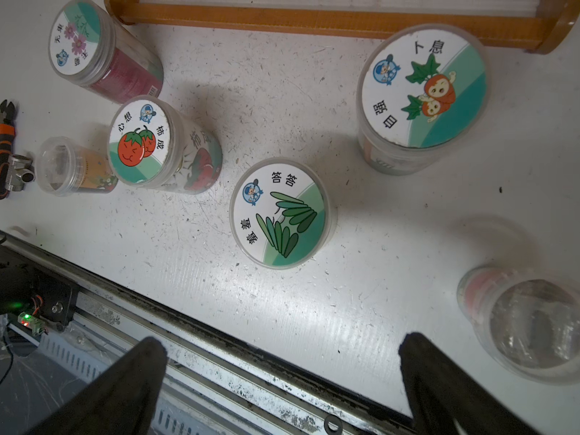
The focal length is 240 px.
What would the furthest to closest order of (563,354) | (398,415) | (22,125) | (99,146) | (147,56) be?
(22,125) > (99,146) > (147,56) > (398,415) > (563,354)

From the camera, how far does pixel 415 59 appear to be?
16.9 cm

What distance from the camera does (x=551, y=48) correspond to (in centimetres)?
21.2

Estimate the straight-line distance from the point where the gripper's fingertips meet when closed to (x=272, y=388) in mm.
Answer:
230

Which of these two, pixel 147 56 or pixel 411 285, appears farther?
pixel 147 56

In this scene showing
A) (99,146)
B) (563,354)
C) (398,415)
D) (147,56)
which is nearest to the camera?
(563,354)

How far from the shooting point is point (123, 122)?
229mm

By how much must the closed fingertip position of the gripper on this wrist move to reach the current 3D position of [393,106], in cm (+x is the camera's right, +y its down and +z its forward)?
(7.6, -12.1, 7.6)

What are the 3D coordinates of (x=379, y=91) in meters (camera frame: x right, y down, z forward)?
(0.063, -0.083, 0.175)

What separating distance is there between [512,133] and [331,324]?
0.240 metres

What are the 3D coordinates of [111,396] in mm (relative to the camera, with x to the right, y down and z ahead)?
(-53, 50, 71)

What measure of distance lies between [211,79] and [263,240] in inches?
9.00

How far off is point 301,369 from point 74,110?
48.1 centimetres

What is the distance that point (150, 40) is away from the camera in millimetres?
329

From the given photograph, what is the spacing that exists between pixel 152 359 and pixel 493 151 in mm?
299

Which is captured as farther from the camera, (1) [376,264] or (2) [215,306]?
(2) [215,306]

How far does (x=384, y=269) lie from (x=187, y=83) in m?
0.322

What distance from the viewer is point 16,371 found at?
1.227 feet

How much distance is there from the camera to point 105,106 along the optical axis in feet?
1.134

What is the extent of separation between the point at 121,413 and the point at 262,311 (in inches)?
8.49

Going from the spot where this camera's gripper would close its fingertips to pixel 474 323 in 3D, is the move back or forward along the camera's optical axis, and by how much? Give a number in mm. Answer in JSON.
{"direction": "forward", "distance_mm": 88}

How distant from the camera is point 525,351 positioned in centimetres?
17.4

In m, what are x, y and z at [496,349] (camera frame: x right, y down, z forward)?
(0.141, 0.084, 0.176)

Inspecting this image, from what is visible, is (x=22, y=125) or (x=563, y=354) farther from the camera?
(x=22, y=125)

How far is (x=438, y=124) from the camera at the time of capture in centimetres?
16.6

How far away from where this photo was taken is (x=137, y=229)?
1.075 ft

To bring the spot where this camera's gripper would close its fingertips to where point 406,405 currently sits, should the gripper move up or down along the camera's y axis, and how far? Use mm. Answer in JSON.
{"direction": "down", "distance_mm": 121}
